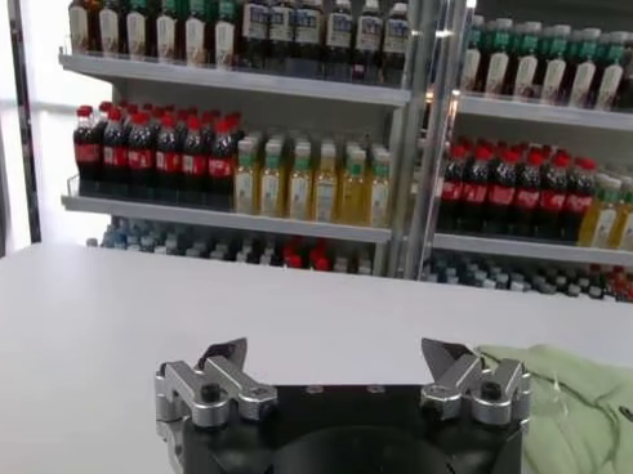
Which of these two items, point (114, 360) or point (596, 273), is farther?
point (596, 273)

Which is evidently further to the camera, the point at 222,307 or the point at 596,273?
the point at 596,273

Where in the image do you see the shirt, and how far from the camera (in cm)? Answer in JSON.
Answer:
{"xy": [601, 406], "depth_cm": 38.3}

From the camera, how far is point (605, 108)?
111.7 cm

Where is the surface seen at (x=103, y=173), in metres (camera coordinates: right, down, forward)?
(-0.572, -0.171, 1.133)

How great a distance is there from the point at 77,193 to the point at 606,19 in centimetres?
165.4

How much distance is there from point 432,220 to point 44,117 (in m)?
1.618

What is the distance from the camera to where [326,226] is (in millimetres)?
1139

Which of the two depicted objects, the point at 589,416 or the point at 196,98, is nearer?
the point at 589,416

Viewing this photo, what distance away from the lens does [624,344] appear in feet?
1.668

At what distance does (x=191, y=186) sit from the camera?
114.2 cm

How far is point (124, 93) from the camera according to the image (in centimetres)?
139.8

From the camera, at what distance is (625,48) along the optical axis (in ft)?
3.592

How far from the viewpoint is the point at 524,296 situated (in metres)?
0.611

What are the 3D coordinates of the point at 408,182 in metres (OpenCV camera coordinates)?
(0.228, -0.136, 1.070)

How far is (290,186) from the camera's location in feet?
3.748

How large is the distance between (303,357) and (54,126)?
1776 millimetres

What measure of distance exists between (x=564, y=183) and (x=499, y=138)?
342mm
